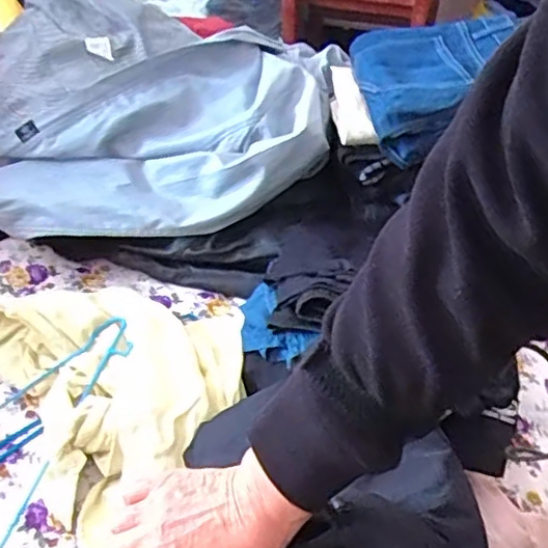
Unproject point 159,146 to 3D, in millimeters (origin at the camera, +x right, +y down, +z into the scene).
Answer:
(-172, -190, 972)

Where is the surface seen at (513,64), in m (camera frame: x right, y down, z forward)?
(0.117, -0.103, 0.316)

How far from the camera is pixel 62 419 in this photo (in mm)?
784

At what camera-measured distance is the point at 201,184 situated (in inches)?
37.21

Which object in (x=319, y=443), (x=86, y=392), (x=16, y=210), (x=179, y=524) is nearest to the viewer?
(x=319, y=443)

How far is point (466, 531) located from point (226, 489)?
19.4 cm

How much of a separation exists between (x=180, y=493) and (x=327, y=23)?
183.5cm

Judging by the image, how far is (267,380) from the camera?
77.2 cm

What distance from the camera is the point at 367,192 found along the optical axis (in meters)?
0.958

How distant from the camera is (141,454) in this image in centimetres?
72.5

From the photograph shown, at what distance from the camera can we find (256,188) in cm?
93.3

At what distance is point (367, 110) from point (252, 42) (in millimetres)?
269

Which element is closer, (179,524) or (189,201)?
(179,524)

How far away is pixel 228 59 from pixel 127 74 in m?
0.162

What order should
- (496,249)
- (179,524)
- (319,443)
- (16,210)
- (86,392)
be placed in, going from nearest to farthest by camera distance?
1. (496,249)
2. (319,443)
3. (179,524)
4. (86,392)
5. (16,210)

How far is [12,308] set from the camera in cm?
82.3

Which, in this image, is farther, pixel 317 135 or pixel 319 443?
pixel 317 135

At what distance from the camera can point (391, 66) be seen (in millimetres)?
963

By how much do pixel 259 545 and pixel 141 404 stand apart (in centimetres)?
37.6

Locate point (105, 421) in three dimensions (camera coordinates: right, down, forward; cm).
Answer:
(-19.2, 16.9, 74.8)

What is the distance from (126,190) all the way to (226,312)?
23.2 centimetres

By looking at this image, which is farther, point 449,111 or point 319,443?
point 449,111

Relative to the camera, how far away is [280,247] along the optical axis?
0.911m
